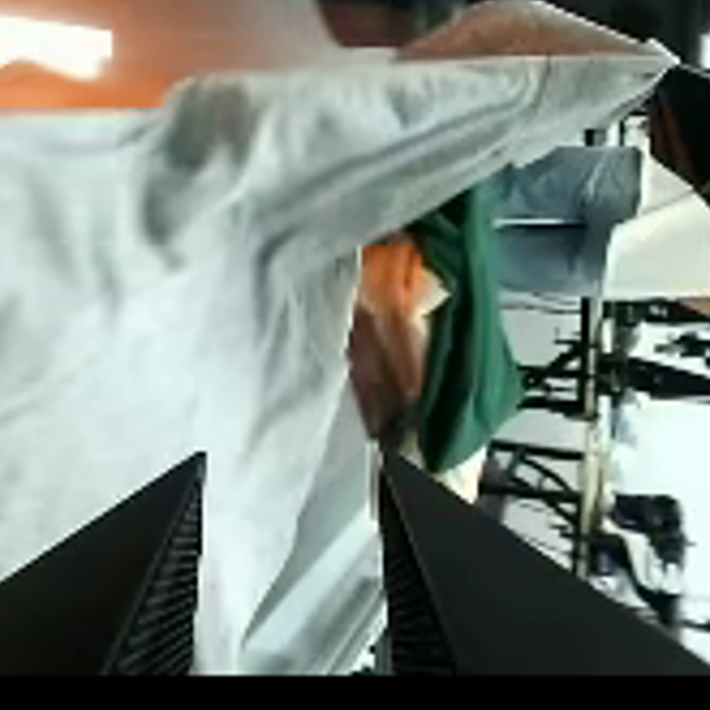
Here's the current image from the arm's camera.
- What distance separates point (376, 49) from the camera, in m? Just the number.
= 0.863
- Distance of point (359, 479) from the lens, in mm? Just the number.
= 884
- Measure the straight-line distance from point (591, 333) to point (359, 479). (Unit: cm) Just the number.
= 179.9
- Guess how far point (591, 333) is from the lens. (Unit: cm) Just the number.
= 258.1
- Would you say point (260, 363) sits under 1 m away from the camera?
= yes
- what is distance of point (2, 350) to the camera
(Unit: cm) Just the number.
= 39.6
